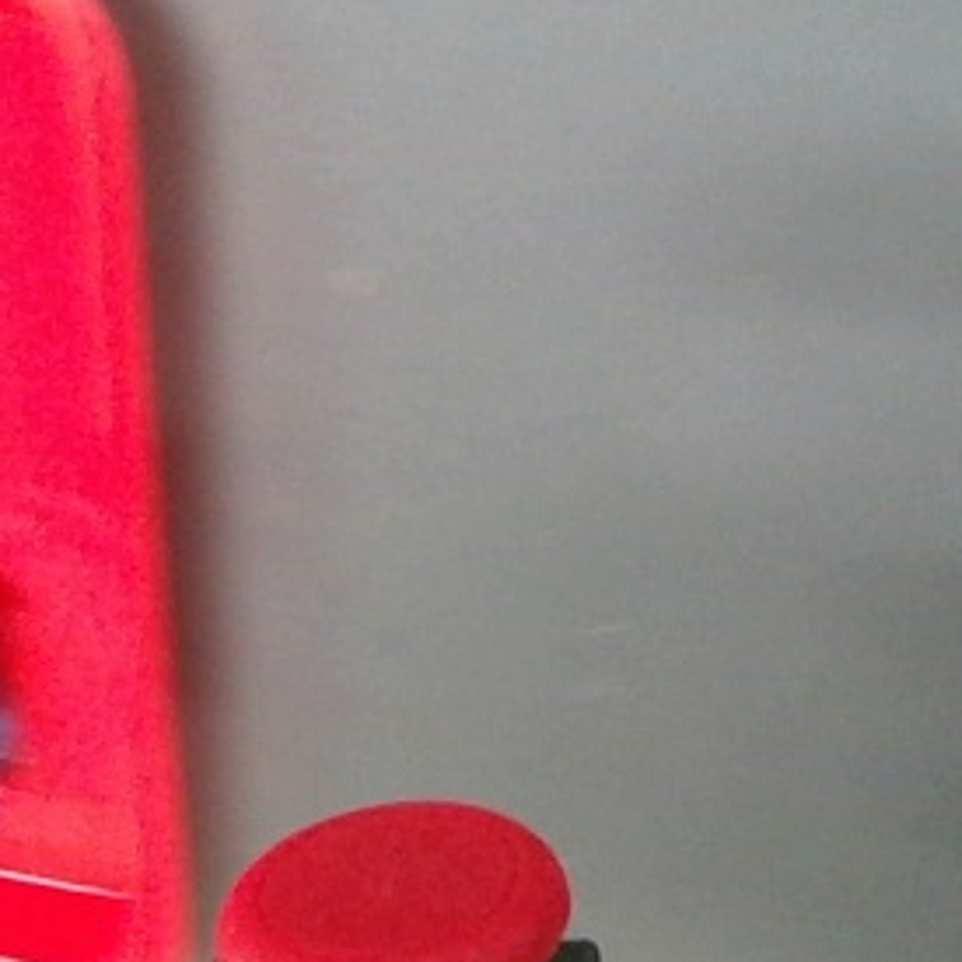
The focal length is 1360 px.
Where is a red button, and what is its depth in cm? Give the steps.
Position in the image: (383, 925)
Edges: (222, 925), (564, 925)
Size in the image = 564 - 222 = 342 px
True size ≈ 3.5 cm
Depth = focal length × true size / size in the image = 1360 × 3.5 / 342 = 13.9 cm
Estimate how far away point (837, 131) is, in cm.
30.7
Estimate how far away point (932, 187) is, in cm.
30.8
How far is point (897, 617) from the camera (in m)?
0.361
